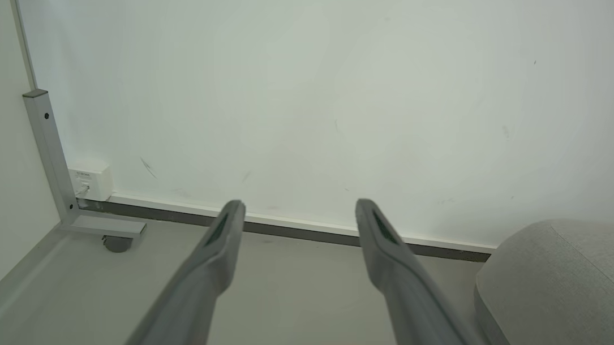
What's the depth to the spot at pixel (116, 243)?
~25.1 inches.

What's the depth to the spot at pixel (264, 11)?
~22.0 inches.

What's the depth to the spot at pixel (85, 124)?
~25.4 inches.

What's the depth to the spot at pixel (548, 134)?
~27.8 inches.

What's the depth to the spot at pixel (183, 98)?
~24.8 inches.

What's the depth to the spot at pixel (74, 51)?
~22.5 inches.

